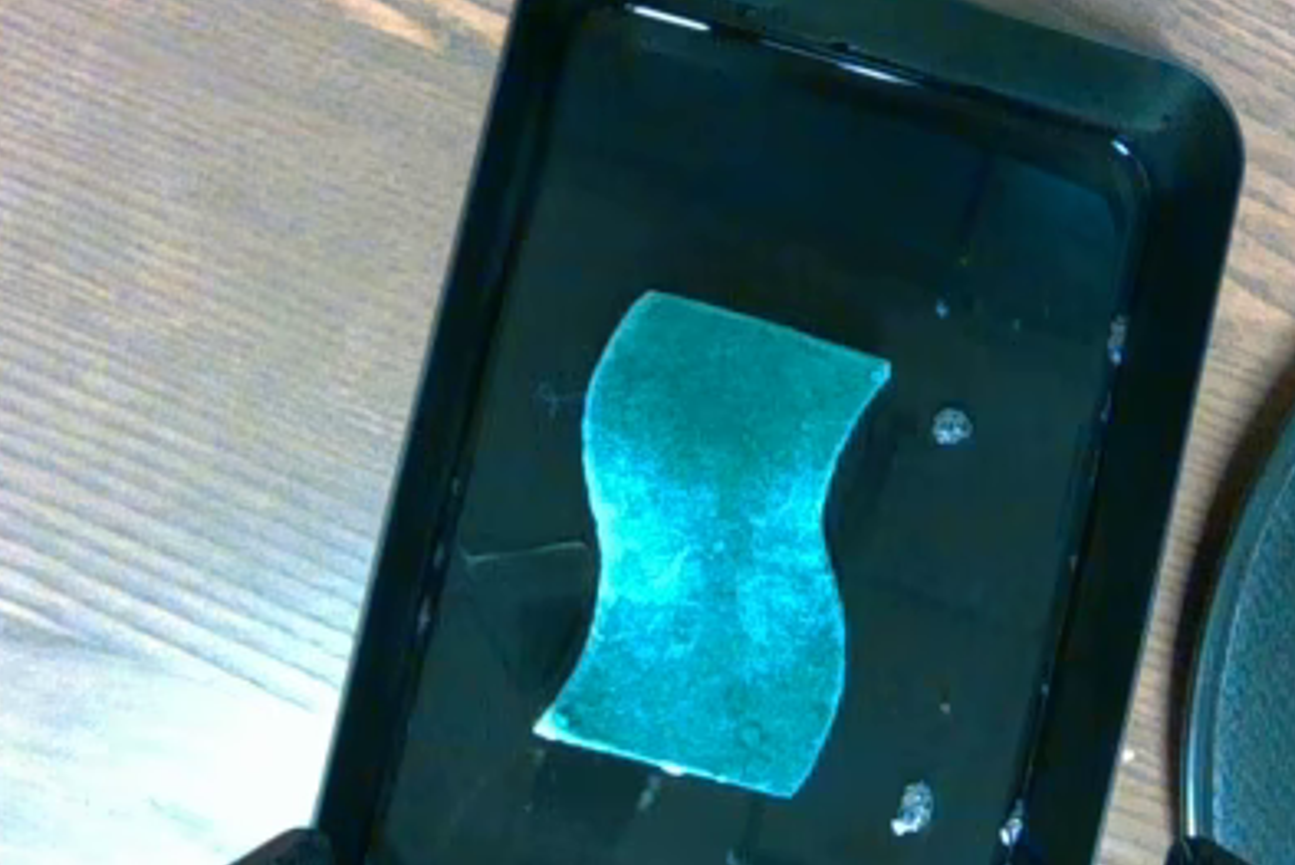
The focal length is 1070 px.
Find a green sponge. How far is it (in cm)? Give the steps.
Location: (728, 399)
Opposite edges: (680, 770), (749, 318)
Apparent size = √((749 - 680)² + (770 - 318)²) = 457 px
Actual size ≈ 12.4 cm
Distance from the camera = focal length · actual size / apparent size = 1070 · 12.4 / 457 = 29.0 cm
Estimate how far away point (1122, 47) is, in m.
0.308
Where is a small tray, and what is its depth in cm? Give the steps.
Location: (810, 149)
Opposite edges: (410, 436), (1147, 604)
Apparent size = √((1147 - 410)² + (604 - 436)²) = 756 px
Actual size ≈ 19.3 cm
Distance from the camera = focal length · actual size / apparent size = 1070 · 19.3 / 756 = 27.3 cm
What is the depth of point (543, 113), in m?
0.286
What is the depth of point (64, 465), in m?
0.277
